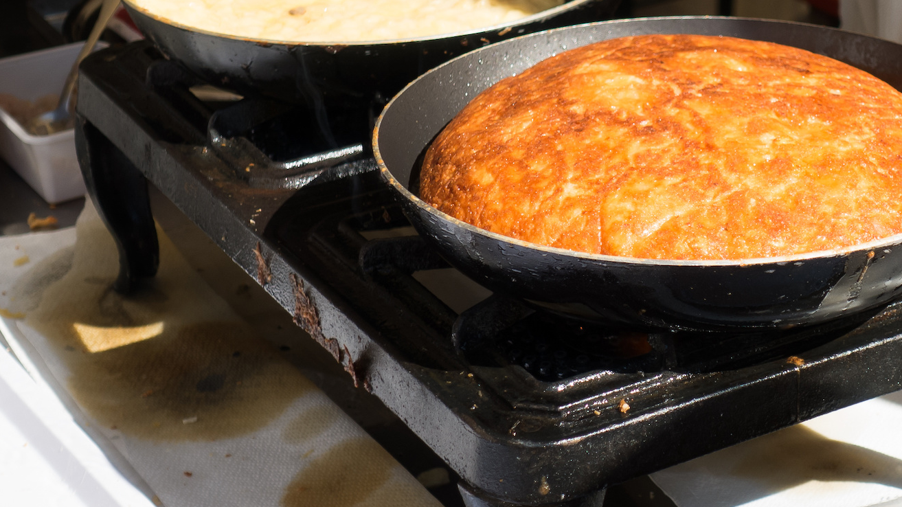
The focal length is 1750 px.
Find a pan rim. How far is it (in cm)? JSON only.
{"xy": [741, 260], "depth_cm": 73.6}
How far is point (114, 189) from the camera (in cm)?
110.4
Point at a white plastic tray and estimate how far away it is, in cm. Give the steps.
Position in the image: (26, 147)
Edges: (23, 54), (51, 202)
Size in pixels = √((51 − 23)² + (202 − 54)²) = 151 px
Physical size ≈ 10.7 cm
Distance = focal length × physical size / size in pixels = 1750 × 10.7 / 151 = 124.0 cm
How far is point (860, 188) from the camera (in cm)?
80.3
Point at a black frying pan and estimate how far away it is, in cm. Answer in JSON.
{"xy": [751, 277], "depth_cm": 73.8}
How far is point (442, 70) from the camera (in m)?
0.932
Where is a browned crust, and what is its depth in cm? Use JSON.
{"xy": [694, 154], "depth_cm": 81.6}
